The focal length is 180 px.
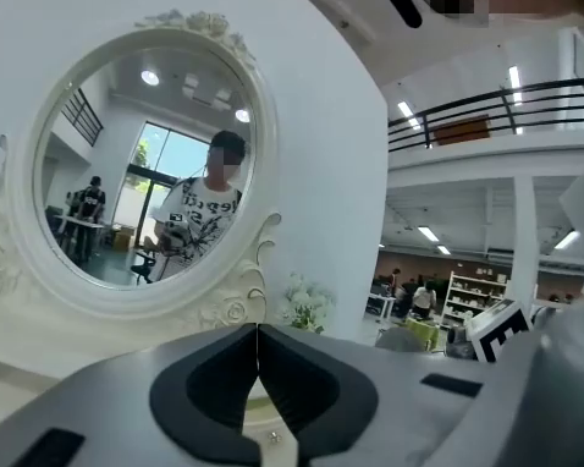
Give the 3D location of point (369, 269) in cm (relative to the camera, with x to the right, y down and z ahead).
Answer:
(34.3, 15.6, 79.8)

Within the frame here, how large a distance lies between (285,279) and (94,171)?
19.25 inches

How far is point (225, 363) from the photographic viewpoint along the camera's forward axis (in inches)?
2.78

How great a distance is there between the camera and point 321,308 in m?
0.357

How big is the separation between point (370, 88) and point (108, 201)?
119.0 cm

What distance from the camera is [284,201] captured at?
1.505 feet

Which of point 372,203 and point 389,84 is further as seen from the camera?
point 389,84

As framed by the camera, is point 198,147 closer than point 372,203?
Yes

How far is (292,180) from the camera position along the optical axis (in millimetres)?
475

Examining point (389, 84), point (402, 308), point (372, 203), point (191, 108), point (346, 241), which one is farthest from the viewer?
point (402, 308)

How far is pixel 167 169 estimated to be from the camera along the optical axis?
306 mm

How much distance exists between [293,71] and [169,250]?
2.031ft

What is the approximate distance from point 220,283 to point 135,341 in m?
0.205

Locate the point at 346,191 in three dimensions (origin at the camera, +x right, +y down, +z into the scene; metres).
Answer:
(0.191, -0.146, 0.639)

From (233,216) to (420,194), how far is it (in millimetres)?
3457

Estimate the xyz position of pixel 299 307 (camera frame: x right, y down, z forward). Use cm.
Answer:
(1.9, 15.0, 36.5)

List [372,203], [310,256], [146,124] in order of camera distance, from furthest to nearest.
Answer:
1. [372,203]
2. [310,256]
3. [146,124]

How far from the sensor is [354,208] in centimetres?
68.1

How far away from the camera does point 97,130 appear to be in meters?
0.208

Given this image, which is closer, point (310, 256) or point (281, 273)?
point (281, 273)

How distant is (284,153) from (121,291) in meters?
0.471

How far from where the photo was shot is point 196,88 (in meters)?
0.320

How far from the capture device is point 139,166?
27.2 centimetres
